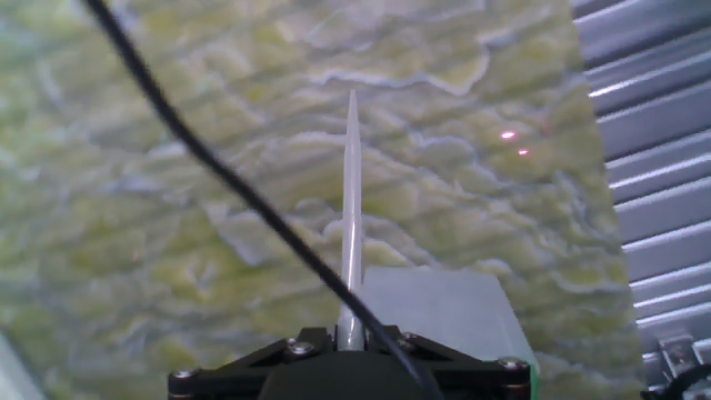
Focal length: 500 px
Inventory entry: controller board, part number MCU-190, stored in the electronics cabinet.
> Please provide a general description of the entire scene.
A slender, pale, pointed piece extends from a dark mechanical assembly over a yellowish-green surface with a wavy, marbled pattern. A black cable crosses the view diagonally, and a pale flat-faced object lies beside the pointed piece. Ridged, metallic-looking material is visible along the right side.
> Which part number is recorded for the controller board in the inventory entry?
The recorded part number is MCU-190.
> The spot at (513, 36) or the spot at (336, 225), farther from camera? Return JSON.
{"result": "spot at (336, 225)"}
> Find the real distance, not the image one, between the spot at (336, 225) and the point seen at (446, 311). Use centimetres. Return JSON.
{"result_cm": 12}
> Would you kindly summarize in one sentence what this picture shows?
The picture shows a close view of a black mechanical fixture with a pale pointed tip, set against a mottled yellow-green surface with a dark cable passing in front.
